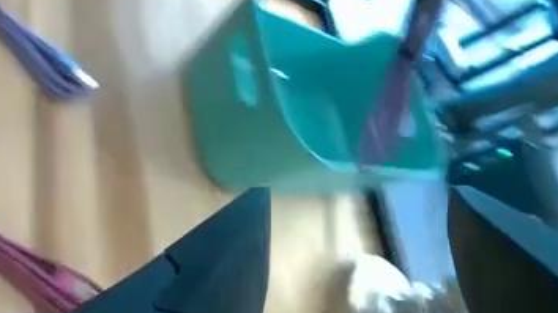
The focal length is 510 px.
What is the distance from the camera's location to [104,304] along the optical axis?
0.063 metres

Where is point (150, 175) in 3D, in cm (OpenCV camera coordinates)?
(-10.3, 1.4, 42.3)

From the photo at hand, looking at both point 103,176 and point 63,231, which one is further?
point 103,176

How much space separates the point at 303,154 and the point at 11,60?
0.717ft

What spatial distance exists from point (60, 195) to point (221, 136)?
13.4 centimetres

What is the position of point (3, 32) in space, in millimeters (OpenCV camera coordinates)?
(-192, -88, 365)

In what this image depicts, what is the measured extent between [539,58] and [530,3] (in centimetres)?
51.2

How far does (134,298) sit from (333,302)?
476 mm

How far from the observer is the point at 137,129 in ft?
1.408

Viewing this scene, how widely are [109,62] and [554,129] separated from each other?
318.3cm

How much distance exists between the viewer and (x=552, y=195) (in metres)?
2.658

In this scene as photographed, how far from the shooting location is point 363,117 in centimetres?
64.3

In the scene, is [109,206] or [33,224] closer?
[33,224]

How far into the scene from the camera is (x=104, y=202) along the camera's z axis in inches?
15.15

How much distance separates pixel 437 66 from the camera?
3.386 meters

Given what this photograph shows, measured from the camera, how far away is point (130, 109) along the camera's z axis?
429mm

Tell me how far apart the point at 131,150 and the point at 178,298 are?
0.369m

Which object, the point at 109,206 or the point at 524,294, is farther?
the point at 109,206

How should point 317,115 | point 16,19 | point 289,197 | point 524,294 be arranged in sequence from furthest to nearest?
point 317,115 > point 289,197 > point 16,19 > point 524,294

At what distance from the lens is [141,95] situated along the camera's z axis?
1.458ft

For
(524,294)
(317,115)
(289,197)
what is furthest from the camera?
(317,115)

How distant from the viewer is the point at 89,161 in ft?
1.270

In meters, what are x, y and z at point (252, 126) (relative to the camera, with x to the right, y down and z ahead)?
(-0.020, -0.025, 0.408)
